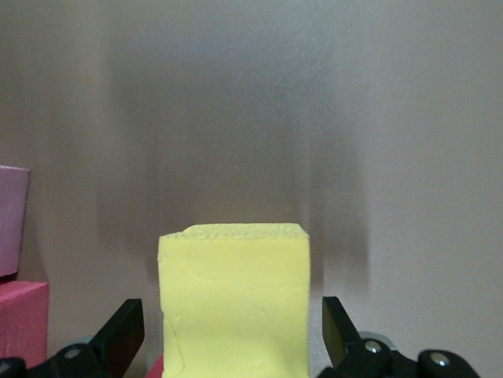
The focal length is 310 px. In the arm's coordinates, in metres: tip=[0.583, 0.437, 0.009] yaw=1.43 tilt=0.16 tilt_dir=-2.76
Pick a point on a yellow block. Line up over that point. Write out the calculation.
Yellow block: at (234, 279)
Spot straight below the gripper: (233, 301)
Gap right in the image ≈ 0.008 m
Gap up in the image ≈ 0.025 m
Image right, in the arm's axes = (cos(yaw), sin(yaw)) = (cos(1.43), sin(1.43)) = (0.140, 0.990)
Image up, in the arm's axes = (-sin(yaw), cos(yaw)) = (-0.990, 0.140)
Move = gap right × image right + gap up × image up = 0.008 × (0.140, 0.990) + 0.025 × (-0.990, 0.140) = (-0.024, 0.011) m
Goal = tip + move = (0.583, 0.437) + (-0.024, 0.011) = (0.559, 0.448) m
Distance to move = √((-0.024)² + 0.011²) = 0.026 m
Already lined up (within 0.02 m)? 0.026 ≥ 0.02, so no
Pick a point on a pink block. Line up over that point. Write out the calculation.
Pink block: at (12, 177)
Spot straight below the gripper: (233, 301)
Gap right in the image ≈ -0.129 m
Gap up in the image ≈ 0.069 m
Image right, in the arm's axes = (cos(yaw), sin(yaw)) = (cos(1.43), sin(1.43)) = (0.140, 0.990)
Image up, in the arm's axes = (-sin(yaw), cos(yaw)) = (-0.990, 0.140)
Move = gap right × image right + gap up × image up = -0.129 × (0.140, 0.990) + 0.069 × (-0.990, 0.140) = (-0.086, -0.118) m
Goal = tip + move = (0.583, 0.437) + (-0.086, -0.118) = (0.497, 0.319) m
Distance to move = √((-0.086)² + (-0.118)²) = 0.146 m
Already lined up (within 0.02 m)? 0.146 ≥ 0.02, so no
